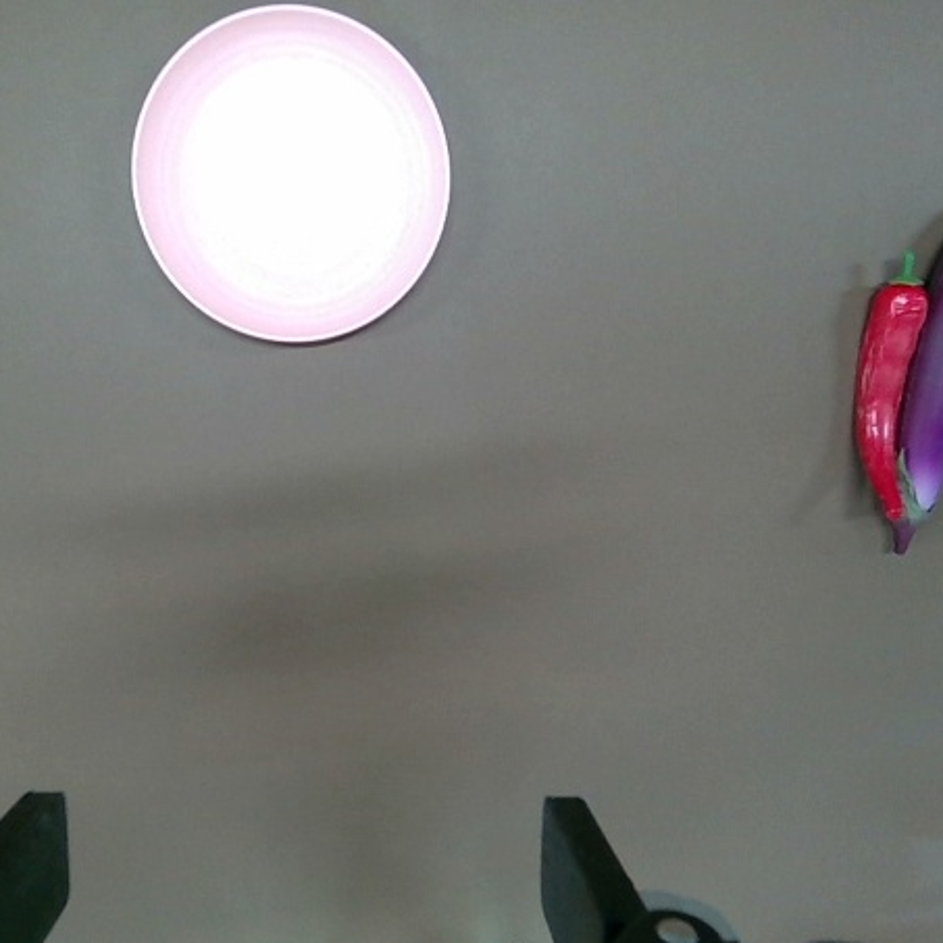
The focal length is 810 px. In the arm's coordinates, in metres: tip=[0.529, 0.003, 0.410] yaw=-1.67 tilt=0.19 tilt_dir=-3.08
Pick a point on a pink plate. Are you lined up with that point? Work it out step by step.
Pink plate: pixel (290, 167)
Where the gripper would land: (324, 440)
Gap right in the image ≈ -0.016 m
Gap up in the image ≈ 0.177 m
Image right, in the arm's axes = (cos(yaw), sin(yaw)) = (cos(-1.67), sin(-1.67)) = (-0.099, -0.995)
Image up, in the arm's axes = (-sin(yaw), cos(yaw)) = (0.995, -0.099)
Move = gap right × image right + gap up × image up = -0.016 × (-0.099, -0.995) + 0.177 × (0.995, -0.099) = (0.178, -0.002) m
Target = tip + move = (0.529, 0.003) + (0.178, -0.002) = (0.707, 0.001) m
Length of the move = √(0.178² + (-0.002)²) = 0.178 m
Lined up (within 0.02 m)? 0.178 ≥ 0.02, so no
